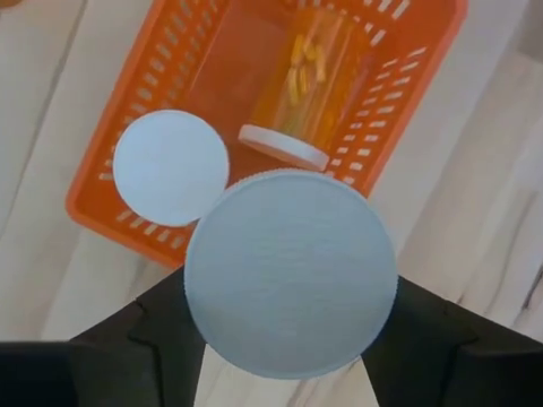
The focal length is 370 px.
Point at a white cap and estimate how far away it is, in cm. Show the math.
Position in the image: (170, 153)
Edges: (135, 212), (204, 121)
Span in the image = sqrt((204 - 135)**2 + (212 - 121)**2) = 114 px
True span ~ 4.4 cm
Depth = focal length * true span / span in the image = 370 * 4.4 / 114 = 14.3 cm
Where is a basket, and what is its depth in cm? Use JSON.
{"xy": [200, 61], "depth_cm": 20.0}
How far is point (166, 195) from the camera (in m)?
0.14
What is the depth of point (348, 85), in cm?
18.5
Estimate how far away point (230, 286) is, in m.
0.08
